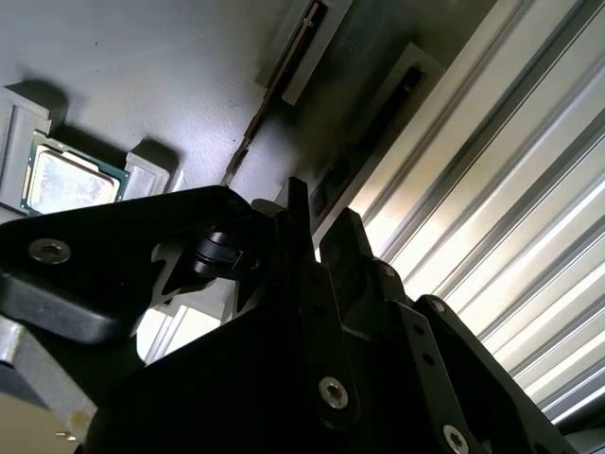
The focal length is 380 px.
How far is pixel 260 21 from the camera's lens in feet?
0.429

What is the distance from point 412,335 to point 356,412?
0.029 meters

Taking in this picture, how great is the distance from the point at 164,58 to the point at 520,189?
15.9 centimetres

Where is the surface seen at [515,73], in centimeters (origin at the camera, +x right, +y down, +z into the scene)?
(8.3, -5.9, 14.3)

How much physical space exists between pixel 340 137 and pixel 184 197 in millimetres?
74

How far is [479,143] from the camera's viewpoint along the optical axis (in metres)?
0.157

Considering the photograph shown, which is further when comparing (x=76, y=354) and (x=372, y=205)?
(x=372, y=205)

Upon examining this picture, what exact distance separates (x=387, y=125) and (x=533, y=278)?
12.7 centimetres

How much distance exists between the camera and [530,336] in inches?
8.34

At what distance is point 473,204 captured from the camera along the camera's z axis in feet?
0.562

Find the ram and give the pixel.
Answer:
(276, 87)

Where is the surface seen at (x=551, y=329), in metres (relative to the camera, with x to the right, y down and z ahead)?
(0.141, 0.058, 0.209)

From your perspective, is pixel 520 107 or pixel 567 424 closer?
pixel 520 107

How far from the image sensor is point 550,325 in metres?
0.207

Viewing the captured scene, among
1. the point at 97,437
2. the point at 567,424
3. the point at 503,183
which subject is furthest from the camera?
the point at 567,424

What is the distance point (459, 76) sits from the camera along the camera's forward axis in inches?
5.65

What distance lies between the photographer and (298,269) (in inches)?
3.74

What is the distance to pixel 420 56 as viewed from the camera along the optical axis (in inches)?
4.59
